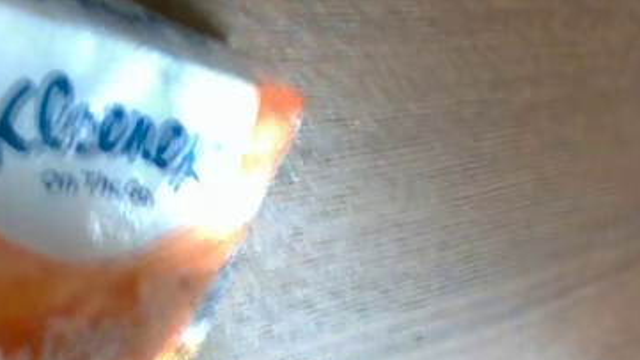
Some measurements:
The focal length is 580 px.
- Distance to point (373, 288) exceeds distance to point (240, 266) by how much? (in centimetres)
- Depth difference is 3.2 centimeters.
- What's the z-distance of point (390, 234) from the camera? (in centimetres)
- 14.7 centimeters.
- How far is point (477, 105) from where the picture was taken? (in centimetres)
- Its depth is about 14.4 centimeters.
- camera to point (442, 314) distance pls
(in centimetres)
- Estimated at 18.1 centimeters.
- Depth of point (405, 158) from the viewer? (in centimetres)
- About 13.7 centimeters from the camera.
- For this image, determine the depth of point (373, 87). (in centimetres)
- I'd say 12.1 centimeters.
